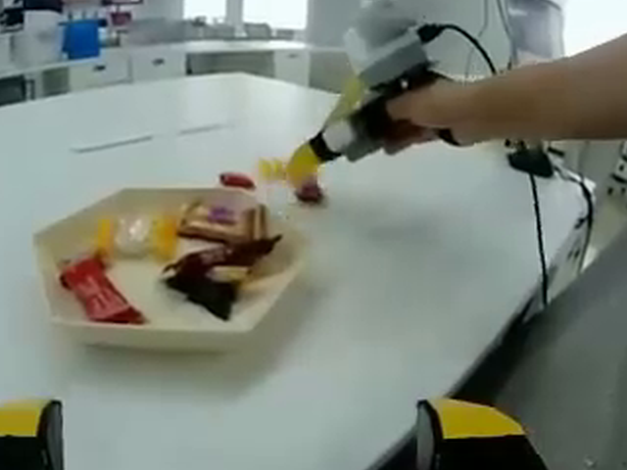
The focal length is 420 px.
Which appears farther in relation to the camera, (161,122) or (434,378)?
(161,122)

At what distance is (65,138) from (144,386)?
56.1 cm

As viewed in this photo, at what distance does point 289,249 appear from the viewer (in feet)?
1.06

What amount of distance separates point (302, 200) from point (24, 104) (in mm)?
888

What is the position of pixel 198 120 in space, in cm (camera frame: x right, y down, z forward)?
(-21.0, -21.5, 73.0)

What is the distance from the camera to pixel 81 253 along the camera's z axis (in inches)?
11.53

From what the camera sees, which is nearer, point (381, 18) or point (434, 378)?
point (434, 378)

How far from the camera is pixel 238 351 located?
0.798 feet

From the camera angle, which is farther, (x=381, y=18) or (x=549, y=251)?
(x=549, y=251)

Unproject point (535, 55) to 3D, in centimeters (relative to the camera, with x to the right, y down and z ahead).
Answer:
(57.0, -42.6, 84.6)

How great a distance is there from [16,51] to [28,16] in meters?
0.23

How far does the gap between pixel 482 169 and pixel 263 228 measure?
454 millimetres

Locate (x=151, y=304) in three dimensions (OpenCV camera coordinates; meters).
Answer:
(-0.107, 0.048, 0.259)

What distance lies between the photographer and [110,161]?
0.50 metres

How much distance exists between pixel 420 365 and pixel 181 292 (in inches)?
6.63

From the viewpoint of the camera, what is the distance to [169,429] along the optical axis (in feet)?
0.60

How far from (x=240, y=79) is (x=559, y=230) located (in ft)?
3.42

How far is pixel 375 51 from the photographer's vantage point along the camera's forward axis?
0.33 metres

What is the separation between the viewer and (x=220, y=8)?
5.02 metres

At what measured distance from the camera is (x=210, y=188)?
370 mm

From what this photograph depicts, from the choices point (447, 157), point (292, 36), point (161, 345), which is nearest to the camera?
point (161, 345)

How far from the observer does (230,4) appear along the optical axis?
509.8 cm

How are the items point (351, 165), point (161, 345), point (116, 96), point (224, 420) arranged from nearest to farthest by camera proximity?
point (224, 420) → point (161, 345) → point (351, 165) → point (116, 96)
